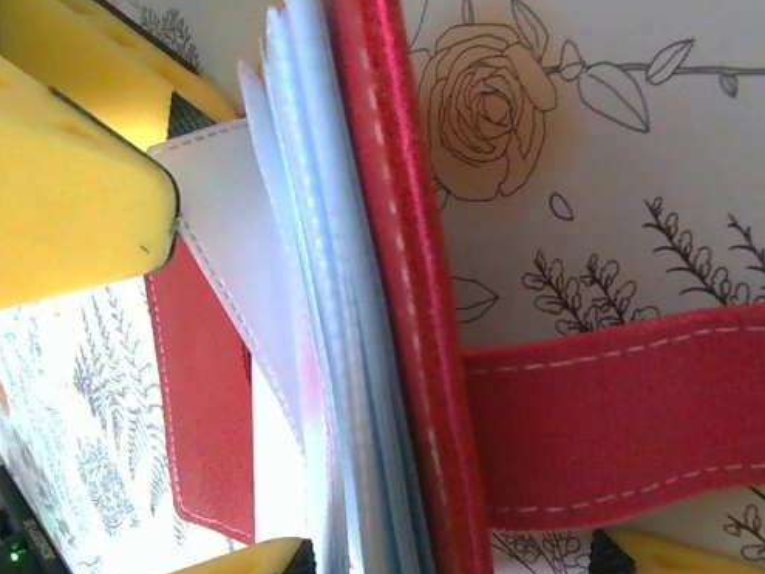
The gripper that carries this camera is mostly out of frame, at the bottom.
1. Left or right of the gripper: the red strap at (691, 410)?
Right
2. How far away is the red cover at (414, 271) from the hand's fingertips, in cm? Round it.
About 5 cm
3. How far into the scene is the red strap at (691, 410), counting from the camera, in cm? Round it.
About 7 cm
